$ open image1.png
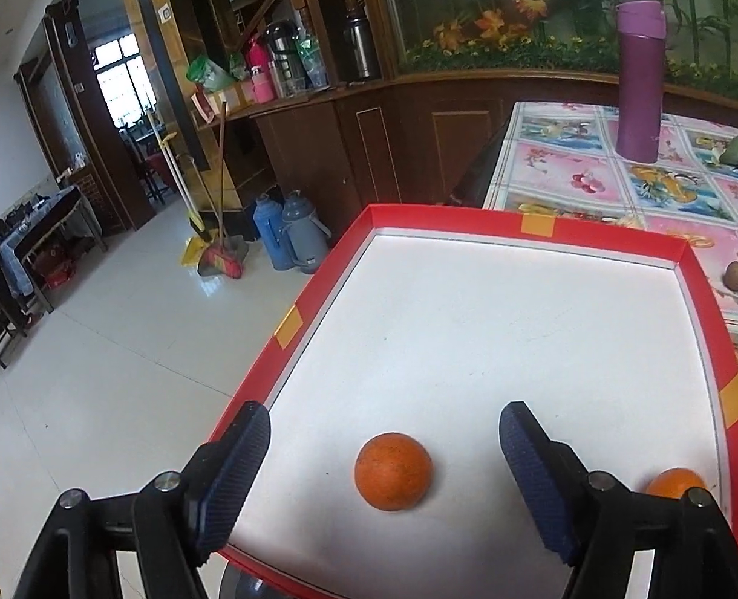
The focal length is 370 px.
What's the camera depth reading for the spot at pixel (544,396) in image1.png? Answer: That's 0.17m.
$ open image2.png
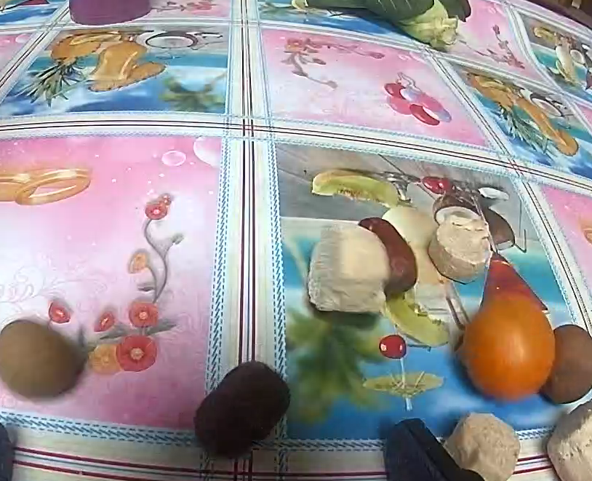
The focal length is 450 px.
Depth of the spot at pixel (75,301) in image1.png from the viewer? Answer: I'd say 2.25m.
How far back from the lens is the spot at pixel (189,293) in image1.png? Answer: Looks like 1.87m.
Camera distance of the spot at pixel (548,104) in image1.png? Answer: It's roughly 0.55m from the lens.
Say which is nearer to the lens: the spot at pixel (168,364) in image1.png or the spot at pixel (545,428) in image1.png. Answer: It's the spot at pixel (545,428) in image1.png.
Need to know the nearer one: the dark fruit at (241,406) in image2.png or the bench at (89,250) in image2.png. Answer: The dark fruit is closest.
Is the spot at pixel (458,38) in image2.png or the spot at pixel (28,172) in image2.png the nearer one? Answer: It's the spot at pixel (28,172) in image2.png.
